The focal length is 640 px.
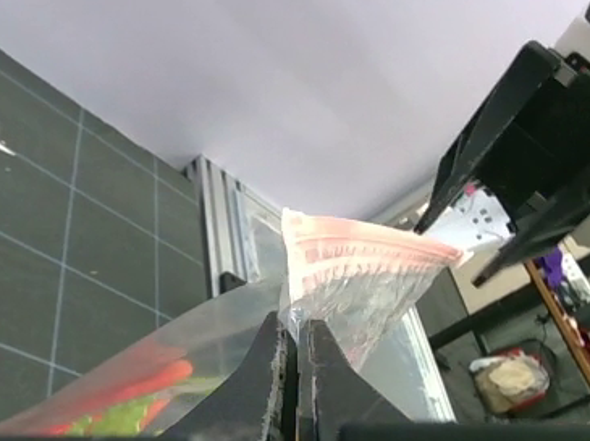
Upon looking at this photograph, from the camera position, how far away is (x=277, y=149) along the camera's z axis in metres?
0.904

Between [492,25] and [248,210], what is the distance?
407mm

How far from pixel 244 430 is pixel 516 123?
330mm

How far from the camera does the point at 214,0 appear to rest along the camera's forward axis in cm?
72.9

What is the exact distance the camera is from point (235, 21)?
0.752 metres

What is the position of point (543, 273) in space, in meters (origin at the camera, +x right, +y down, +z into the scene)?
(1.229, 0.264, 3.088)

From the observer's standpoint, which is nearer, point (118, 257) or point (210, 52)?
point (118, 257)

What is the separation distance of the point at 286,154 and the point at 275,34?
192mm

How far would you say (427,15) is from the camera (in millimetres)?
784

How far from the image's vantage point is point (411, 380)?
1.027 metres

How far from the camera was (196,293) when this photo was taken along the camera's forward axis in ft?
2.315

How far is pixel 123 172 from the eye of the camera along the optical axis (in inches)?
28.68

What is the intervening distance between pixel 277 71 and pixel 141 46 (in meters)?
0.168

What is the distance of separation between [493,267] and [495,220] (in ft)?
0.096

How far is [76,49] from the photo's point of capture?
2.435ft

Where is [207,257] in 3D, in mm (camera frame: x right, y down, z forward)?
(-104, 45, 763)

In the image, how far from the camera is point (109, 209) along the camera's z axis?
2.184 feet

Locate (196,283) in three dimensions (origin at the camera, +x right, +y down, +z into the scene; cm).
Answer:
(-11.1, 7.1, 71.6)

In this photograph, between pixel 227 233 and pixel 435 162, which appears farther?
pixel 435 162

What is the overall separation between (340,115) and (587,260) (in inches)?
129.08

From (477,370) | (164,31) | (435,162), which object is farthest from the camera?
(477,370)

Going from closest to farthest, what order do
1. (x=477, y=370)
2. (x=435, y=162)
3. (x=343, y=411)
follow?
(x=343, y=411)
(x=435, y=162)
(x=477, y=370)

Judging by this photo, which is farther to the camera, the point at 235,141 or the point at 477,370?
the point at 477,370
